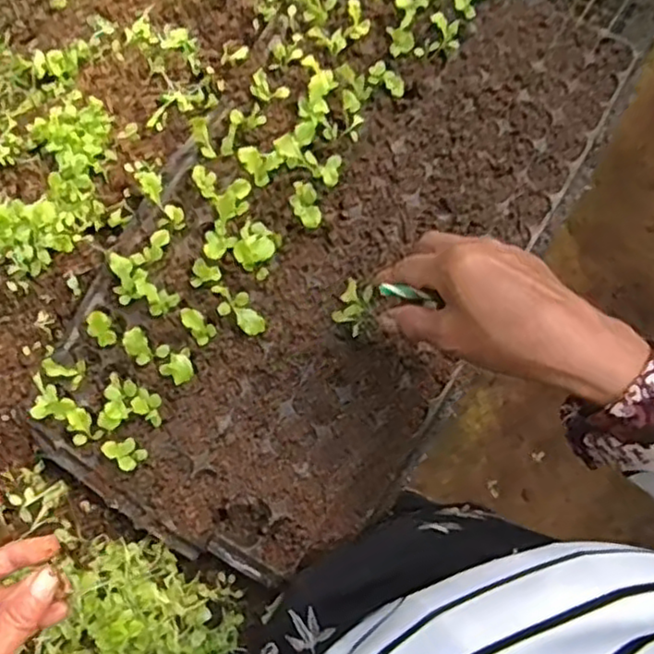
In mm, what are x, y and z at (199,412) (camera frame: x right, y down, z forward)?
(-91, 61, 468)

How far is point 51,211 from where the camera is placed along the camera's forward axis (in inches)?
20.32

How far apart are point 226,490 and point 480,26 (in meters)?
0.45

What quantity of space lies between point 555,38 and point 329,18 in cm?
19.5

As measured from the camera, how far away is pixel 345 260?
532 millimetres

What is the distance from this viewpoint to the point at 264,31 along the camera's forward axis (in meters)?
0.61

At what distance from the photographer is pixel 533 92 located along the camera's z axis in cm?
61.9

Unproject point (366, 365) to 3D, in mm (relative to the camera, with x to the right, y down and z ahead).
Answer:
(27, 30, 504)

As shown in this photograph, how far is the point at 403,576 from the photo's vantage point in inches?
14.82

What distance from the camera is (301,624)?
1.196 feet

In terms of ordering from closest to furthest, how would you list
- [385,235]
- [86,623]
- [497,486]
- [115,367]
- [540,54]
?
1. [86,623]
2. [115,367]
3. [385,235]
4. [540,54]
5. [497,486]

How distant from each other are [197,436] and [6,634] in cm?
19.5

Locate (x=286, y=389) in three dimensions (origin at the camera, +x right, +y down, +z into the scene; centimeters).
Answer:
(-3.0, 4.7, 48.8)

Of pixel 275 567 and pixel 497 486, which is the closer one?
pixel 275 567

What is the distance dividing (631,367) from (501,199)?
239 millimetres

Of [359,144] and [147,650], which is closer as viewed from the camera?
[147,650]

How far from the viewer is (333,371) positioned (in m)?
0.50

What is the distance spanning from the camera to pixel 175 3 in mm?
648

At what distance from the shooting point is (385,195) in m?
0.56

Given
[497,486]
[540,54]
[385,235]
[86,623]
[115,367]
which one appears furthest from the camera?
[497,486]

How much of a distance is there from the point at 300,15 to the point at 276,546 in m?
0.43

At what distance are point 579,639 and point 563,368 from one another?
6.11 inches

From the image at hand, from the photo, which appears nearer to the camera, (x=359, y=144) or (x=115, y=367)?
(x=115, y=367)
